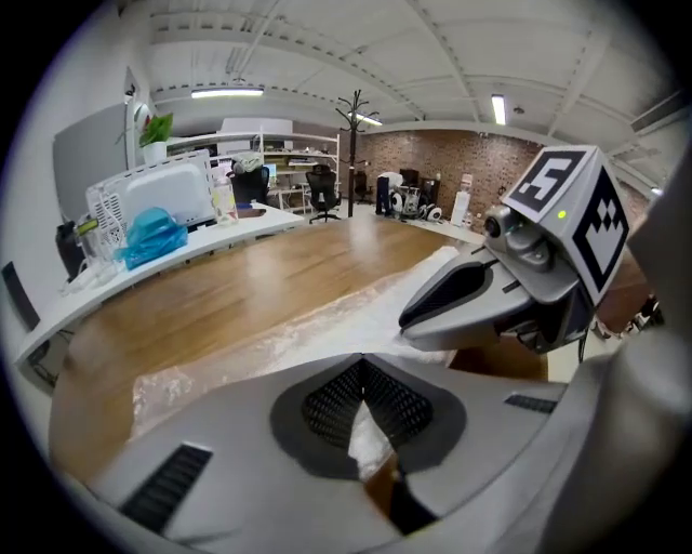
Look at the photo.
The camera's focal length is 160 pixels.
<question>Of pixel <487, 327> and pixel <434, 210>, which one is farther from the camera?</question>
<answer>Pixel <434, 210></answer>
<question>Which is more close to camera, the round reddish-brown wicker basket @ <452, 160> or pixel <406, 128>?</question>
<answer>Not in the image</answer>
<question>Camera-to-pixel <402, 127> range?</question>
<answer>3.27 meters</answer>
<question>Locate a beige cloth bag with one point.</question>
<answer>Not in frame</answer>
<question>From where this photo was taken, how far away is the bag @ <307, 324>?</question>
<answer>0.18 meters</answer>
